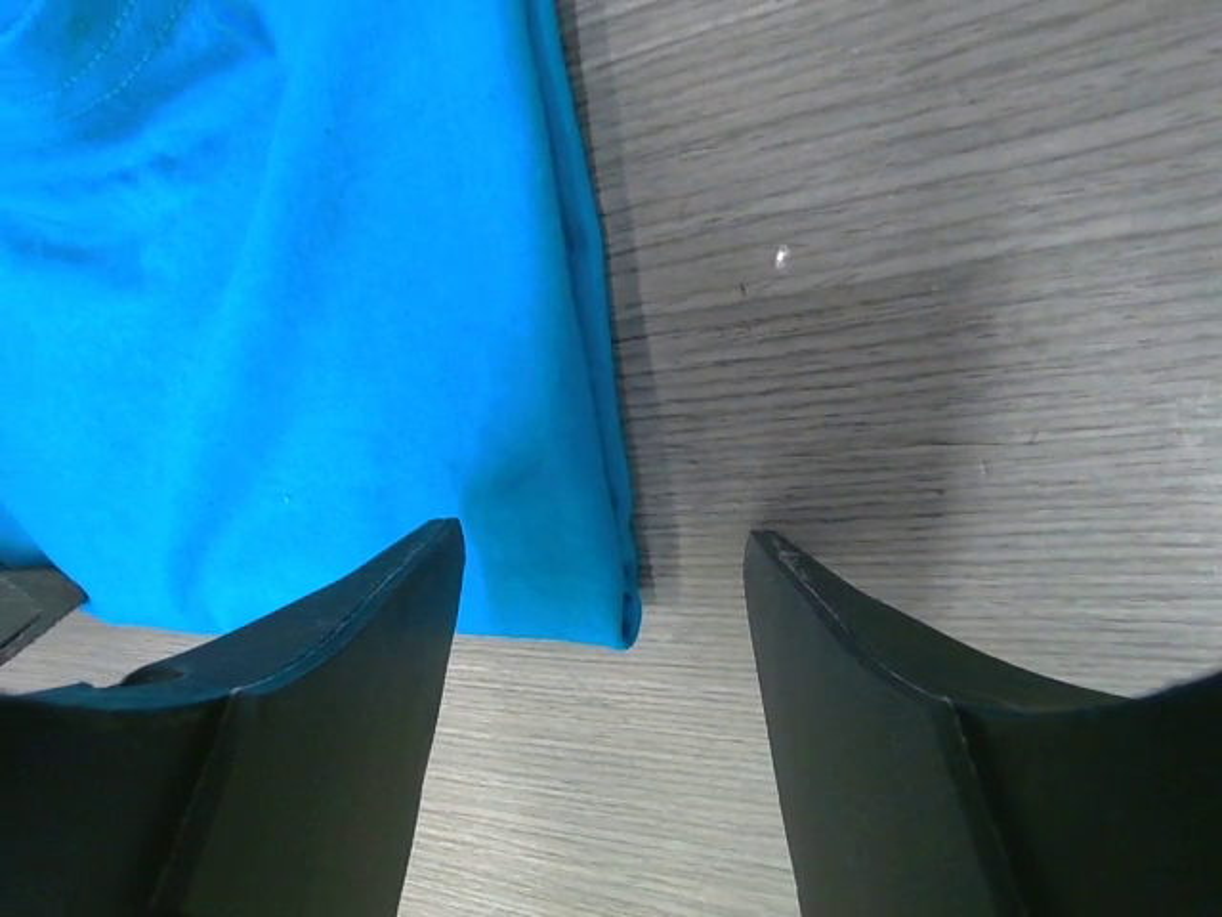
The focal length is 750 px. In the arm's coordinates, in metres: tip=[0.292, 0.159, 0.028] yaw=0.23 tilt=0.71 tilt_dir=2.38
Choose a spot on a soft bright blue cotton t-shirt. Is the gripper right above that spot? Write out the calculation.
Soft bright blue cotton t-shirt: at (302, 287)
Going straight down, the gripper lands at: (601, 546)
Gap right in the image ≈ -0.063 m
Gap up in the image ≈ 0.050 m
Image right, in the arm's axes = (cos(yaw), sin(yaw)) = (cos(0.23), sin(0.23)) = (0.974, 0.228)
Image up, in the arm's axes = (-sin(yaw), cos(yaw)) = (-0.228, 0.974)
Move = gap right × image right + gap up × image up = -0.063 × (0.974, 0.228) + 0.050 × (-0.228, 0.974) = (-0.073, 0.034) m
Goal = tip + move = (0.292, 0.159) + (-0.073, 0.034) = (0.219, 0.193) m
Distance to move = √((-0.073)² + 0.034²) = 0.081 m
Lined up (within 0.02 m)? 0.081 ≥ 0.02, so no
